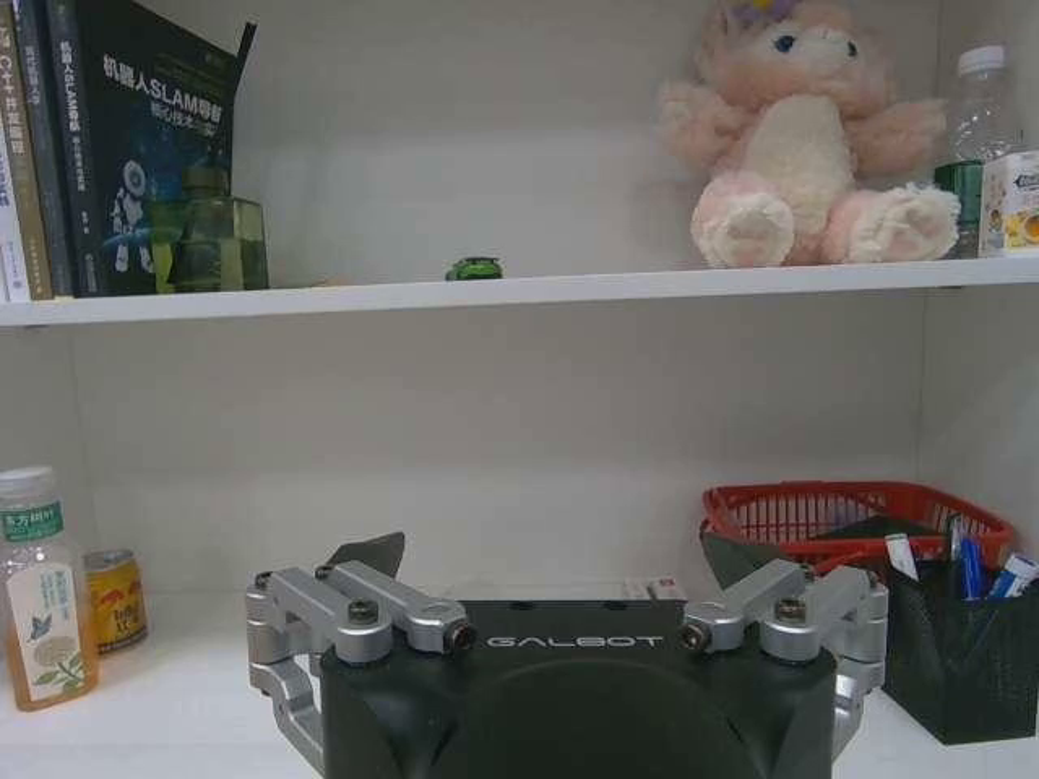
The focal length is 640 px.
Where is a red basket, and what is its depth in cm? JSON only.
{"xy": [853, 512], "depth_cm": 71.5}
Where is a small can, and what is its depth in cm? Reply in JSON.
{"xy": [114, 599], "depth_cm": 62.7}
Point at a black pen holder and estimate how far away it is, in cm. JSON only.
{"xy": [958, 658], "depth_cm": 45.3}
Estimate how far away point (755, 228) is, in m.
0.473
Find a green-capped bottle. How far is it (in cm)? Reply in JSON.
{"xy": [41, 593], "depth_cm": 53.7}
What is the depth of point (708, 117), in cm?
56.2
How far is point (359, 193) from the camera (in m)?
0.695
